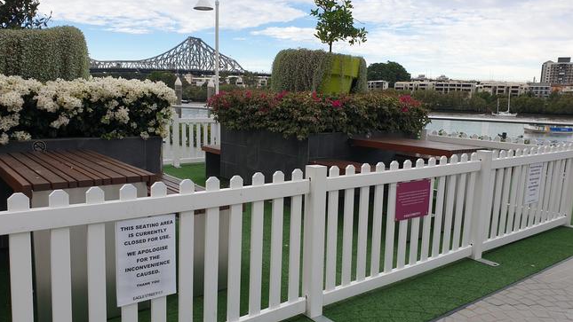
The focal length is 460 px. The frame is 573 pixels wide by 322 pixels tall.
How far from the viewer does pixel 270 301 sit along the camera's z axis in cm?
302

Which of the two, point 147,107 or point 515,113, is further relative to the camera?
point 515,113

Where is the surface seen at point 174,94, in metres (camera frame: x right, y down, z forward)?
(-1.35, -0.80, 5.50)

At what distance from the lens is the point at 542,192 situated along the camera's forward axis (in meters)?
5.29

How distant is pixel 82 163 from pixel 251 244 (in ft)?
5.82

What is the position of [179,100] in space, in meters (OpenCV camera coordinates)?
(-4.58, -2.60, 19.61)

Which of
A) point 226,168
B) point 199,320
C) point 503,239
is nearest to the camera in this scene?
point 199,320

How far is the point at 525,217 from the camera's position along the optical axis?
5.15 m

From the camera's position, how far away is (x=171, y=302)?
3322 mm

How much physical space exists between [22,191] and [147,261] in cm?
103

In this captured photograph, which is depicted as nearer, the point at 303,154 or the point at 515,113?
the point at 303,154

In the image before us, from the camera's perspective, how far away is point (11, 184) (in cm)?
308

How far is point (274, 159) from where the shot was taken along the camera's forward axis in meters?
6.82

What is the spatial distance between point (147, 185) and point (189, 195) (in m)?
1.00

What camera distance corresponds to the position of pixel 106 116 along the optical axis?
4.77 meters

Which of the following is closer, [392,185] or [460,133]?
[392,185]

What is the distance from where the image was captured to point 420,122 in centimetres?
753

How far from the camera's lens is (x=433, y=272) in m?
4.12

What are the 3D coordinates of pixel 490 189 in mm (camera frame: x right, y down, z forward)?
(1996, 277, 4455)

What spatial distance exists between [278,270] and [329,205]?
58 cm

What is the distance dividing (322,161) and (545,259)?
2884 millimetres

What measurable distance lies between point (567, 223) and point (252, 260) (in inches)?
186

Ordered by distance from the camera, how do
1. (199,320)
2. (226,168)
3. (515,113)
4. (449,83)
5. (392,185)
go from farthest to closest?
(449,83)
(515,113)
(226,168)
(392,185)
(199,320)
